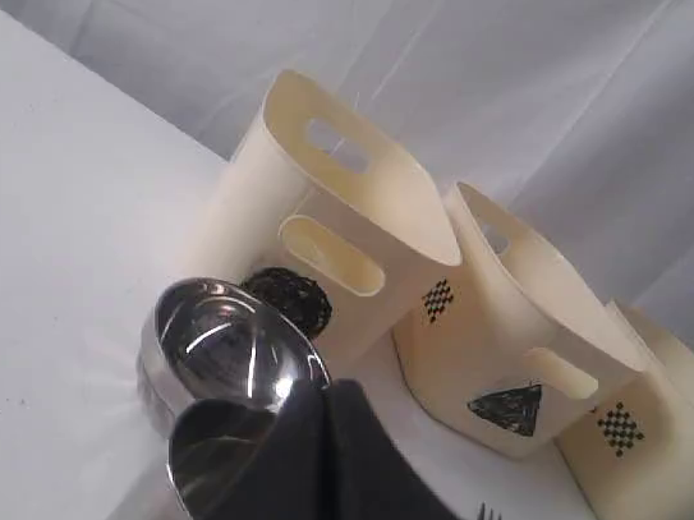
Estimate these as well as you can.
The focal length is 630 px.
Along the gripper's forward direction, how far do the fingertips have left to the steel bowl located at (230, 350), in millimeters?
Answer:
232 mm
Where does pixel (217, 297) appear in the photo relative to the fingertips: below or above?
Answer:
Above
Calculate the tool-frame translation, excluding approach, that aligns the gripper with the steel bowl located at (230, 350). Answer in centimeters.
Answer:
Left by 5.3 cm, down by 11.2 cm
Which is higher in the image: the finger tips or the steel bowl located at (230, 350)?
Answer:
The steel bowl located at (230, 350)
